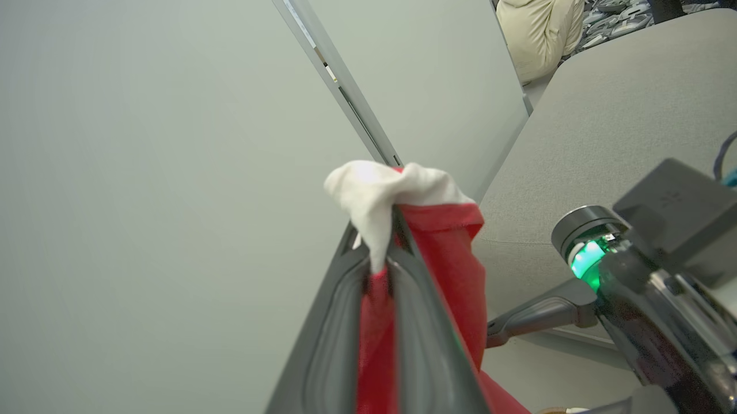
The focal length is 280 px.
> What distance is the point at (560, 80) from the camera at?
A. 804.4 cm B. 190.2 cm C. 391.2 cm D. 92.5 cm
D
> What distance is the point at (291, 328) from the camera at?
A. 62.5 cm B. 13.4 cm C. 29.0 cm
A
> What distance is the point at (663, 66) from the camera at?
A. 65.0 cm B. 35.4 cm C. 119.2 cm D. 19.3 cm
A
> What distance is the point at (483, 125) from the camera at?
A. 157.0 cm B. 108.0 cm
B
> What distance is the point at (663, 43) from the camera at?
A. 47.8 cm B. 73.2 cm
B
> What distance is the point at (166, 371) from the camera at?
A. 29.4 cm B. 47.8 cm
B
